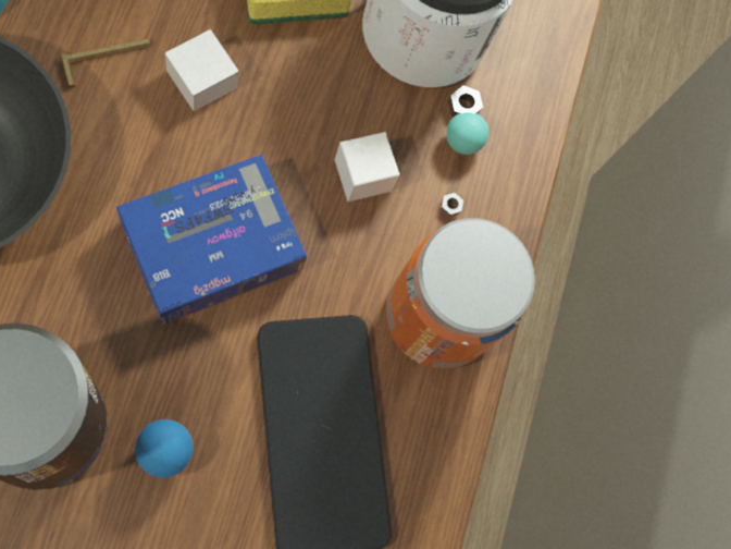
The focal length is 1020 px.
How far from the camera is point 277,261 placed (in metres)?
0.610

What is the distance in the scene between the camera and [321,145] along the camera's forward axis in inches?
26.25

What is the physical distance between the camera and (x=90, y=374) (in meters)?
0.605

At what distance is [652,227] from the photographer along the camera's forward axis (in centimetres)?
131.5

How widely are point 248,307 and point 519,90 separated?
24.1 centimetres

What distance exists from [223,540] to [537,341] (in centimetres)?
109.2

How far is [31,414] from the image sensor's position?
48.8 centimetres

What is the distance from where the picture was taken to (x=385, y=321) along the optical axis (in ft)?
2.101

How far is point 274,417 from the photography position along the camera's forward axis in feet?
1.987

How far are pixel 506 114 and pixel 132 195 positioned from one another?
0.255 m

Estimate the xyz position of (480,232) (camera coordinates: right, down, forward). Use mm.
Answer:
(63, -23, 561)

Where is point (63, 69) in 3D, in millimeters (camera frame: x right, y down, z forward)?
(-194, -132, 652)

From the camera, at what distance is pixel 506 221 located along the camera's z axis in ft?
2.202

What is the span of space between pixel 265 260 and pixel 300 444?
111 mm

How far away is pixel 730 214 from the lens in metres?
1.075

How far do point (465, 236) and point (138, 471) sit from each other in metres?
0.234

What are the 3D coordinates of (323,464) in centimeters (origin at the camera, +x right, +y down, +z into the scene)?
(-2.5, 11.2, 60.2)

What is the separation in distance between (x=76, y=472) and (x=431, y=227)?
26.6 centimetres
